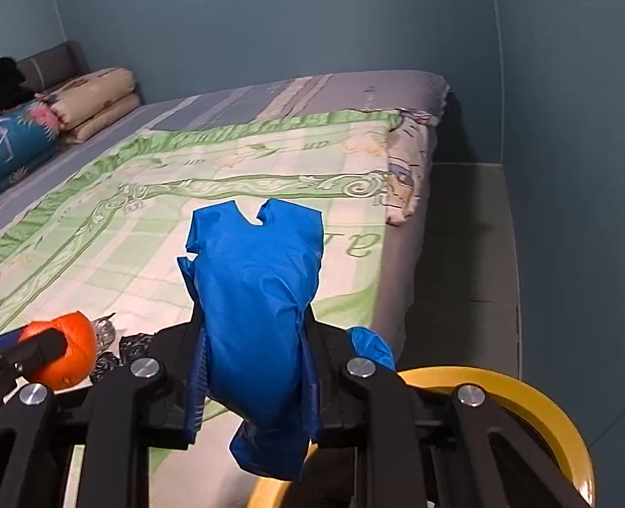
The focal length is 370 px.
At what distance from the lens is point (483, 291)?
1053 millimetres

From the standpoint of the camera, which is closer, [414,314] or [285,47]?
[414,314]

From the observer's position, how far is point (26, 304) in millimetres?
585

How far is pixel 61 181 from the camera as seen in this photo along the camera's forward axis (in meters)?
1.182

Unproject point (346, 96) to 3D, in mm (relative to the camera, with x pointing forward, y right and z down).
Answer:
(1230, 133, -551)

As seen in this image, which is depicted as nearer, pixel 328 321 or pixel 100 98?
pixel 328 321

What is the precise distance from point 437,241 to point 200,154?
852 millimetres

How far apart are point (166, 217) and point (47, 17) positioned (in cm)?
238.5

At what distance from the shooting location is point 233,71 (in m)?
1.756

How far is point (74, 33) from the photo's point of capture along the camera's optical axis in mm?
1863

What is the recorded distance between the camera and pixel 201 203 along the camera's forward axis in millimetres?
762

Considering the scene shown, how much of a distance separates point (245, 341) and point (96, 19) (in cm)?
262.9

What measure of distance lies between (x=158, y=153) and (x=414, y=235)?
2.827 feet

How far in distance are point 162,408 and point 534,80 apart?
1.088 meters

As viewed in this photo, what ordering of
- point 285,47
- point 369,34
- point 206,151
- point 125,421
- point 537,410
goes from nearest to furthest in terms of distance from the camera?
point 125,421 → point 537,410 → point 206,151 → point 369,34 → point 285,47

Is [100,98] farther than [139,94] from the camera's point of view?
No

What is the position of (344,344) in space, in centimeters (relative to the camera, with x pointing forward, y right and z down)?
(9.7, 0.9, 2.4)

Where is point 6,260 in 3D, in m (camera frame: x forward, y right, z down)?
(0.750, -0.816, 0.049)

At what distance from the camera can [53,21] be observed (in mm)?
1766

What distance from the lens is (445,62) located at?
139.5cm

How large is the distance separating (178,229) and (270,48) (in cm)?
131.7

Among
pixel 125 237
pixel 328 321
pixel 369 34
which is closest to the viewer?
pixel 328 321

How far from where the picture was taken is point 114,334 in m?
0.485
